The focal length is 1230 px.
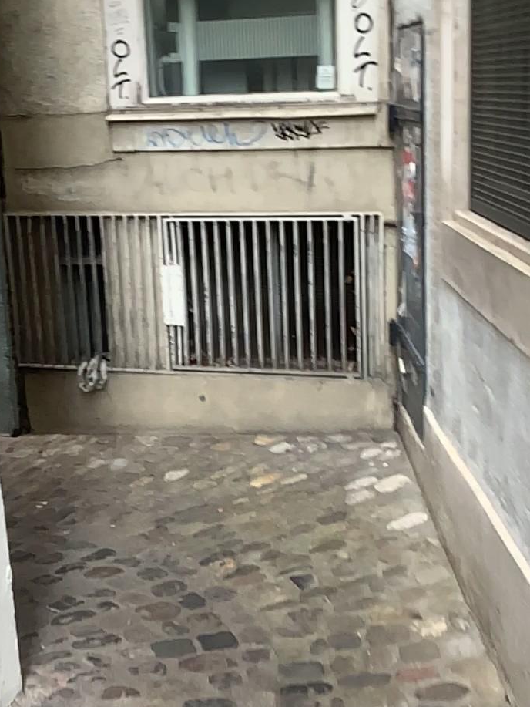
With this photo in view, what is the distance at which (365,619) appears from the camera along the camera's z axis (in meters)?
3.09

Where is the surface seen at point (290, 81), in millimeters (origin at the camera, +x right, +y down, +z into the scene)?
(98, -1043, 4752)

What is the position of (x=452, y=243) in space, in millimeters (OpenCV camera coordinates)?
(485, -285, 3196)

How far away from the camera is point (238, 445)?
448 centimetres

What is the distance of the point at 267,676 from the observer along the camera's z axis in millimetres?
2837

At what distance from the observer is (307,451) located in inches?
171

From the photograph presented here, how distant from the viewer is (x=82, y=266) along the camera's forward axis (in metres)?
4.82

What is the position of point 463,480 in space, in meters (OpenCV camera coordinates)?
(0.50, 0.32, 3.09)

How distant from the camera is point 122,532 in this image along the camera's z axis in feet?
12.4

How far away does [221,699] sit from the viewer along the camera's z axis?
9.01 ft

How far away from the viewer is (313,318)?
4.57 meters

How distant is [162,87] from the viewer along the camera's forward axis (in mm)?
4800
